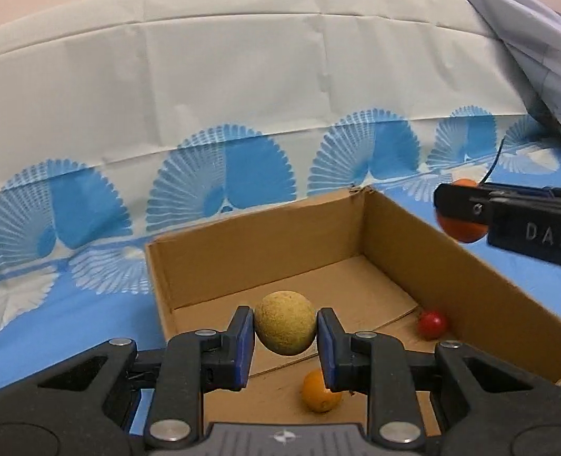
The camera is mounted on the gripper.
pixel (x=555, y=8) distance from lens: 111 cm
3D dist pixel (x=554, y=411) to pixel (x=170, y=269): 41 cm
pixel (x=269, y=396) camera depth: 35 cm
